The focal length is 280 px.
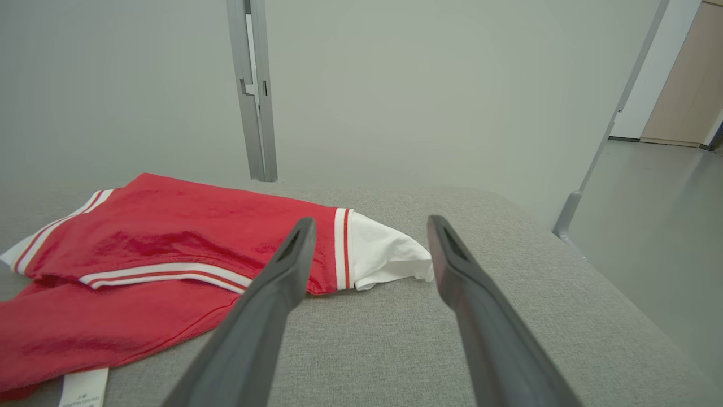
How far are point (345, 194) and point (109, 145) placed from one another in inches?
27.75

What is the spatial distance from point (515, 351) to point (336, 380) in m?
0.18

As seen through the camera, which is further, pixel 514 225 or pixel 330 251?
pixel 514 225

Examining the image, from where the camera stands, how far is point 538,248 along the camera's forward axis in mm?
374

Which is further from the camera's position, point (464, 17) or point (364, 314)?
point (464, 17)

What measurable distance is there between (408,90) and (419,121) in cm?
8.7

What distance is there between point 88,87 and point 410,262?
87.4cm

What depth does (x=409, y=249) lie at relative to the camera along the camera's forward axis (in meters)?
0.27

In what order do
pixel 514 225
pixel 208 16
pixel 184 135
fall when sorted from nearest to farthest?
pixel 514 225 → pixel 208 16 → pixel 184 135

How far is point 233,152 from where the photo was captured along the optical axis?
75.2cm

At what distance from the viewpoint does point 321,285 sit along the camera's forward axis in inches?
10.13

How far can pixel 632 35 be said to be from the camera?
2.251ft

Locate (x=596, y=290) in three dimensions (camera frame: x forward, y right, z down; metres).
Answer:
(0.311, 0.269, 0.102)

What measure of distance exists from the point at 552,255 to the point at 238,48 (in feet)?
2.44

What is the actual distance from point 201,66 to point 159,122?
0.19 metres

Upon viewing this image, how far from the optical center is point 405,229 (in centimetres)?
37.2

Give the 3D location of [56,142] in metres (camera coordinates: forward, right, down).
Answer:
(0.699, -0.810, -0.156)

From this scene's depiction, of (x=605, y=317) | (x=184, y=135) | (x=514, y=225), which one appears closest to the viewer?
(x=605, y=317)

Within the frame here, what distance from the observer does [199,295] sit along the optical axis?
9.43 inches

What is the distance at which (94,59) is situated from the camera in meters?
0.62

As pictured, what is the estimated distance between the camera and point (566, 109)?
0.77m

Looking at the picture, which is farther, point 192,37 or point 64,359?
point 192,37

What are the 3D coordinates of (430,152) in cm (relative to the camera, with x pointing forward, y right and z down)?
(79.5, 19.6, -13.9)
